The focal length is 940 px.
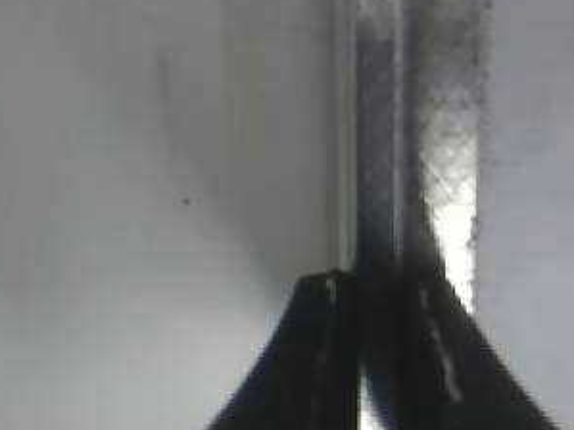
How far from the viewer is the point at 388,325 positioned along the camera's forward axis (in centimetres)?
11.9

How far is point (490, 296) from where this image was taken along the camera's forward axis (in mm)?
129

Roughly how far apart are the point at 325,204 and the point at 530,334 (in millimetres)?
36

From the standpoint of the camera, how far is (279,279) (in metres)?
0.126

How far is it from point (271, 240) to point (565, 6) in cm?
4.7

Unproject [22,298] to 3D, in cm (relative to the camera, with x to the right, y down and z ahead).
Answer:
(-3.3, 1.0, 12.3)

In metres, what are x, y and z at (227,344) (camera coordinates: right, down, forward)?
(-0.008, 0.017, 0.129)

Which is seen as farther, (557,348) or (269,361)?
(557,348)

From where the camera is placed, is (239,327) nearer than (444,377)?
No

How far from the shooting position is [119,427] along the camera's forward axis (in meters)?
0.133

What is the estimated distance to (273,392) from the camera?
0.307 feet

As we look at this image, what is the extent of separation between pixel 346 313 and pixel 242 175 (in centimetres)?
2.2

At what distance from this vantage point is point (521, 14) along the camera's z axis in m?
0.110

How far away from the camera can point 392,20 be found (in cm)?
10.5

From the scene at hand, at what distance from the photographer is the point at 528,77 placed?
11.4 centimetres

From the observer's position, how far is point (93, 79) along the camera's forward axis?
11.2 cm

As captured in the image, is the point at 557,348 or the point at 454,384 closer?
the point at 454,384

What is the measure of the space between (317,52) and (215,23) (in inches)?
0.49

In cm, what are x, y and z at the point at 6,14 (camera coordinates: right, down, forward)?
(-3.2, -2.3, 10.8)

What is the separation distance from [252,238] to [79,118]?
0.087 feet
